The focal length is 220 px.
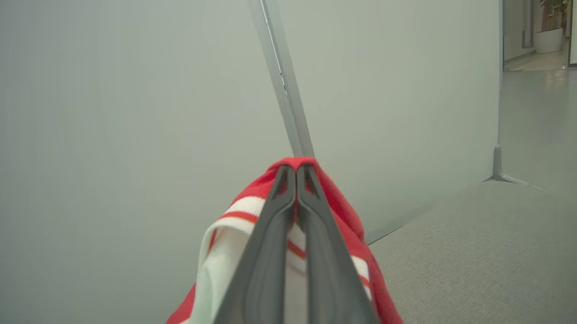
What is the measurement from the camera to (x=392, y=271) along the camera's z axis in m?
0.46

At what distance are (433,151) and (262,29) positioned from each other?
31.71 inches

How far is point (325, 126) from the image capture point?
72.3cm

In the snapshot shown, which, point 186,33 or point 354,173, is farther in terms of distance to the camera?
point 354,173

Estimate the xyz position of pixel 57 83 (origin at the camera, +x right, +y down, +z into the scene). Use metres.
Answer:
(-0.522, -0.162, 0.471)

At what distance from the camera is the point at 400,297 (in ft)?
1.31

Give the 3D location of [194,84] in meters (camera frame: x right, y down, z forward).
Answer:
(-0.244, -0.183, 0.567)

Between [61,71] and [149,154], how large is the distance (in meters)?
0.26

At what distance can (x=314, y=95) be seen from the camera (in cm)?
68.3

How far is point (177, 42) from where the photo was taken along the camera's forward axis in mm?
530

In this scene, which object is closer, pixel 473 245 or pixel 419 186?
pixel 473 245

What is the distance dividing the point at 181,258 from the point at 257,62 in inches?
24.66

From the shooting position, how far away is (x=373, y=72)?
72.6cm

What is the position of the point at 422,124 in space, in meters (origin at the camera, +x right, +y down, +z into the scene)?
(0.522, -0.117, 0.844)

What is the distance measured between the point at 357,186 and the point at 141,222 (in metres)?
0.71

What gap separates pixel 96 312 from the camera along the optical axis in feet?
2.05

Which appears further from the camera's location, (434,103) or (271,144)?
(434,103)

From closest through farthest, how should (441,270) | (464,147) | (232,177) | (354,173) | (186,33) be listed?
(441,270) → (186,33) → (232,177) → (354,173) → (464,147)

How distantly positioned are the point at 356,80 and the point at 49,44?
2.600 ft

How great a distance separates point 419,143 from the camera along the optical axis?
0.86 meters

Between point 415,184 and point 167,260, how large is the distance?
95.2 cm

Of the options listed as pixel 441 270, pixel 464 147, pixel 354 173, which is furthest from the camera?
pixel 464 147

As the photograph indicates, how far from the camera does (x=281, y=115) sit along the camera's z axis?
0.66 m
